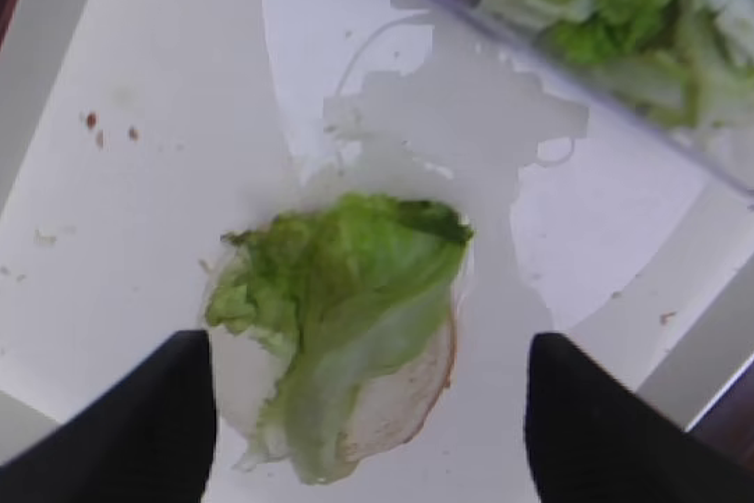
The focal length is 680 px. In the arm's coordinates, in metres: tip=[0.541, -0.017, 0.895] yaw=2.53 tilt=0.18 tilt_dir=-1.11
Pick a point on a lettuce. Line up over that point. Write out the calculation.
Lettuce: pixel (342, 287)
Where the gripper would land: (420, 208)
Offset right in the image: about -0.024 m
Offset up in the image: about -0.027 m
Image right, in the arm's axes = (cos(yaw), sin(yaw)) = (cos(2.53), sin(2.53)) = (-0.819, 0.574)
Image up, in the arm's axes = (-sin(yaw), cos(yaw)) = (-0.574, -0.819)
Move = offset right * image right + offset up * image up = -0.024 * (-0.819, 0.574) + (-0.027) * (-0.574, -0.819) = (0.035, 0.008) m
Target = tip + move = (0.541, -0.017) + (0.035, 0.008) = (0.576, -0.009) m
Length of the move = sqrt(0.035^2 + 0.008^2) = 0.036 m
Lined up before moving (within 0.02 m)? 0.036 >= 0.02, so no
